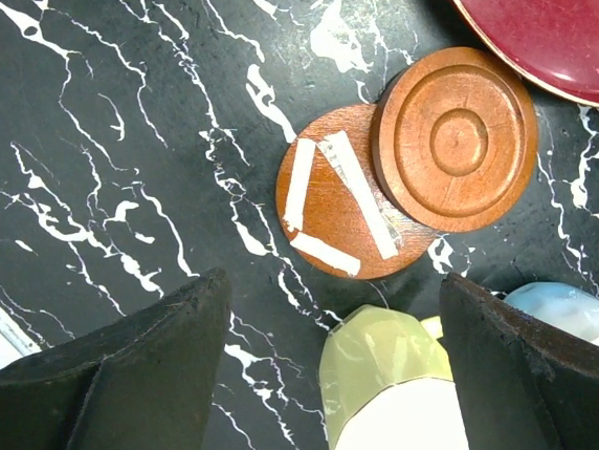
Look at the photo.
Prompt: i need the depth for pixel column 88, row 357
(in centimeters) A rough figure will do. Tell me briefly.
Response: Looking through the camera, pixel column 88, row 357 is about 8 centimeters away.

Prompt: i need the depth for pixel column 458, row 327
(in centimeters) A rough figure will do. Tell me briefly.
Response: Looking through the camera, pixel column 458, row 327 is about 12 centimeters away.

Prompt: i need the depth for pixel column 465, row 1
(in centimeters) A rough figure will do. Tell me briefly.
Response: Looking through the camera, pixel column 465, row 1 is about 26 centimeters away.

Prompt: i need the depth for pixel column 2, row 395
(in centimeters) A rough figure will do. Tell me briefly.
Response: Looking through the camera, pixel column 2, row 395 is about 5 centimeters away.

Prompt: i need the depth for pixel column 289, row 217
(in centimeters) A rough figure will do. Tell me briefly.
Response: Looking through the camera, pixel column 289, row 217 is about 28 centimeters away.

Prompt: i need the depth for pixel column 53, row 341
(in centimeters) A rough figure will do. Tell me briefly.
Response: Looking through the camera, pixel column 53, row 341 is about 30 centimeters away.

